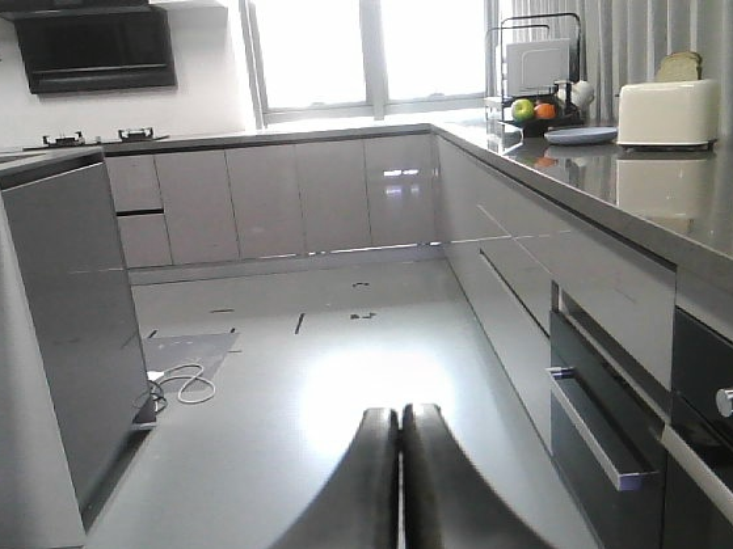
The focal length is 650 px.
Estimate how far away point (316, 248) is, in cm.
392.4
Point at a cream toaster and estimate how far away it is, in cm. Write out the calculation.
Pixel: (666, 110)
Edges: (667, 83), (667, 146)
Span in the image = 146 − 83 = 63 px
Real span ≈ 14.3 cm
Depth = focal length × real span / span in the image = 650 × 14.3 / 63 = 147.5 cm
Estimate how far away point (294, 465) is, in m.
1.852
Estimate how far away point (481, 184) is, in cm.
217.0
